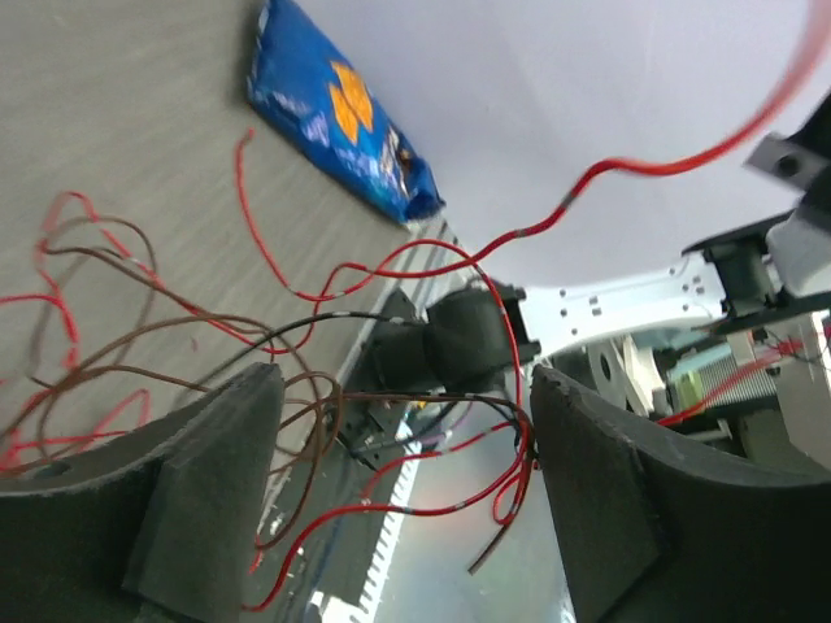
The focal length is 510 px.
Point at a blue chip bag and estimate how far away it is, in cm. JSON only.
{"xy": [307, 90], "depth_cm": 48.1}
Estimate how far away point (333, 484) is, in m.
0.400
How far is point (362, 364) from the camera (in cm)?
47.0
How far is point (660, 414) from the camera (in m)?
1.249
